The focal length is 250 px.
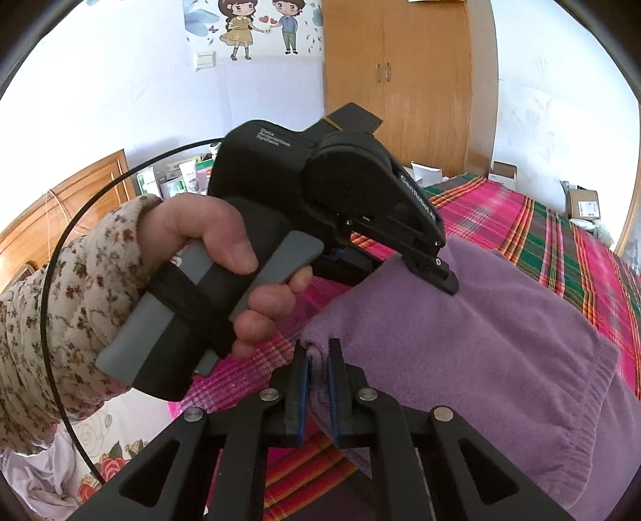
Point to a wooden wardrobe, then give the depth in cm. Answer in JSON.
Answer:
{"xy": [400, 76], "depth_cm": 72.6}

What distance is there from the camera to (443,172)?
0.842m

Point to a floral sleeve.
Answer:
(60,313)

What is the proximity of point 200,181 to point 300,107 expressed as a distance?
2.399 feet

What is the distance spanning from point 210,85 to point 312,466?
4.055 feet

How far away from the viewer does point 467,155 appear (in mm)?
743

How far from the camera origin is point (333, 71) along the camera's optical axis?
0.943 m

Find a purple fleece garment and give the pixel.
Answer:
[473,344]

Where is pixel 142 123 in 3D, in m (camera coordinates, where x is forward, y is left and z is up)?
(0.657, 0.719, 0.644)

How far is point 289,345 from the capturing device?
0.510 feet

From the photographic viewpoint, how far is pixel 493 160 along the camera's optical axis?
3.391ft

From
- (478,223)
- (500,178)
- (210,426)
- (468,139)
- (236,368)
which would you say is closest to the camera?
(210,426)

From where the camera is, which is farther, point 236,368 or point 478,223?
point 478,223

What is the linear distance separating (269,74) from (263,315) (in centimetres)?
128.7

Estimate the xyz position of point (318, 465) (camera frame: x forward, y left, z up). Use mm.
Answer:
(96, 0, -92)

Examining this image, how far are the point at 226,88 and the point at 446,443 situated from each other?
1.257 m

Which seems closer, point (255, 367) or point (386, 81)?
point (255, 367)

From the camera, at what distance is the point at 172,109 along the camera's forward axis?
2.322 ft

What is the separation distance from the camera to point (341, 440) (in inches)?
2.37

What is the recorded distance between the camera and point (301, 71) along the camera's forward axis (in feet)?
3.095
